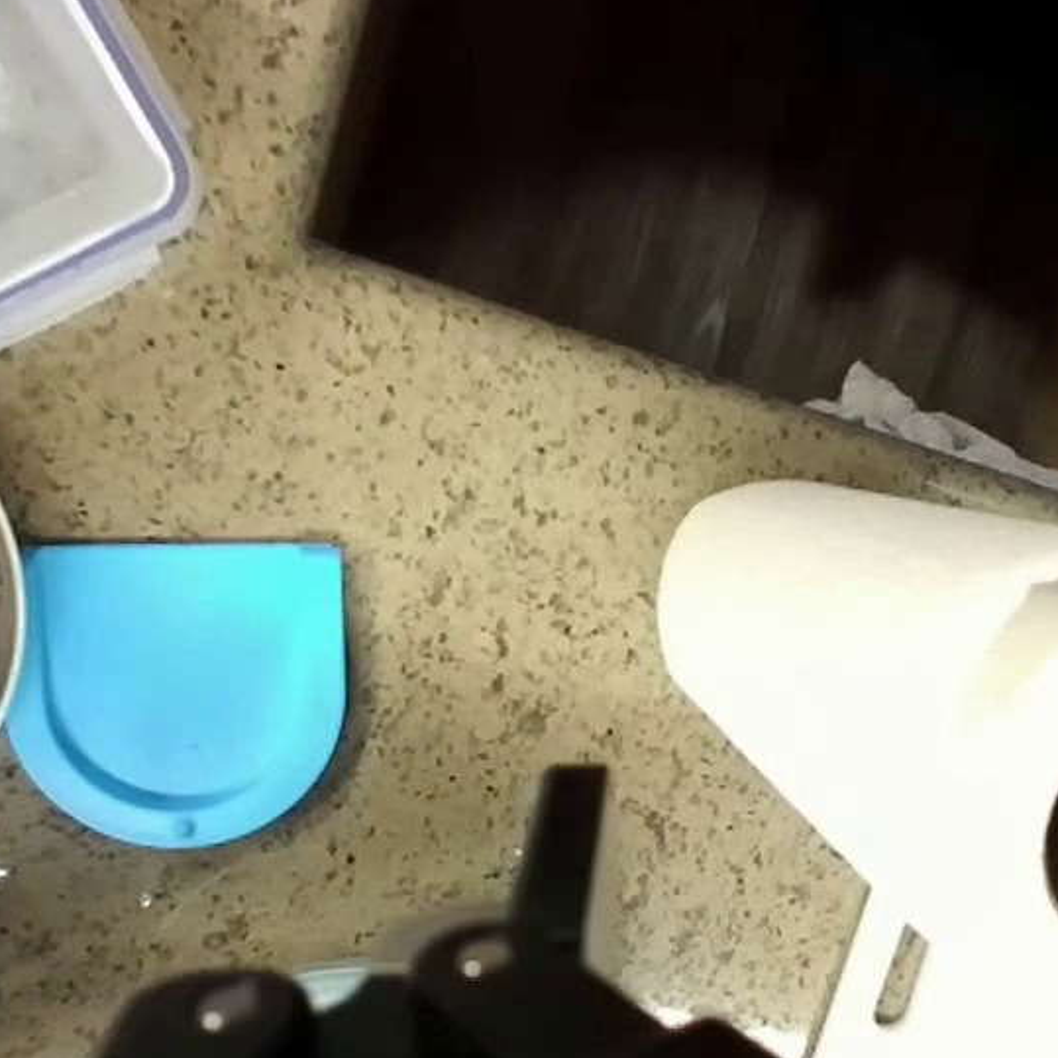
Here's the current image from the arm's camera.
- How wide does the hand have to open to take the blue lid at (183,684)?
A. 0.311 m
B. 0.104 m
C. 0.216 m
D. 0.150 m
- B
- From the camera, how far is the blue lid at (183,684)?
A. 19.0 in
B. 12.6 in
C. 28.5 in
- A
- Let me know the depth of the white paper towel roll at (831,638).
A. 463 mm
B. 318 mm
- B
